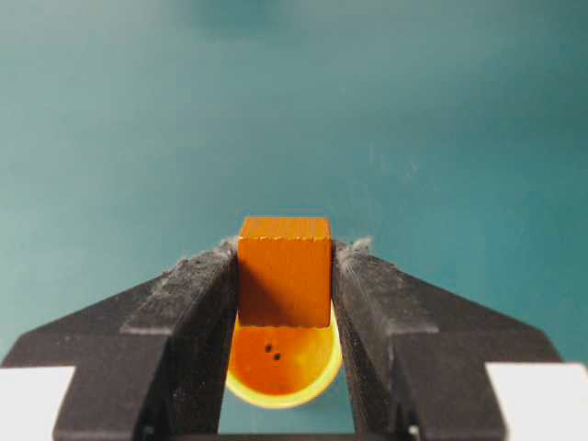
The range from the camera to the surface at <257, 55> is 390 mm.
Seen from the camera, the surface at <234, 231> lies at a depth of 348 mm.
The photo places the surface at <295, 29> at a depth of 399 mm.
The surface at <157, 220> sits 348 mm from the camera.
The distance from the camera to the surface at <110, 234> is 343 mm.
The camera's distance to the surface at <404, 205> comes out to 360 mm.
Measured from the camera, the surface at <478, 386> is 78 mm away.
